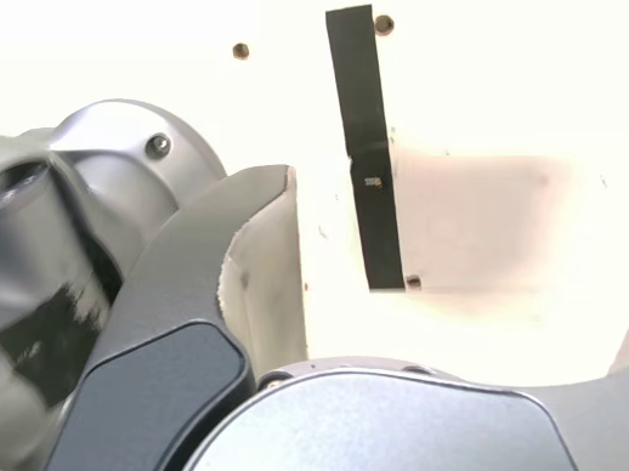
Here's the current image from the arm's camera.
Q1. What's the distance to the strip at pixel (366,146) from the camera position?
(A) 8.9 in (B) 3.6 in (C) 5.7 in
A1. A

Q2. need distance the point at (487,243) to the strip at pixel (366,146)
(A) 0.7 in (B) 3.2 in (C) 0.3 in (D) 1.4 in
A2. B

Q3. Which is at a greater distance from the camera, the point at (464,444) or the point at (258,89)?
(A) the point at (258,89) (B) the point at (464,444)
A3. A

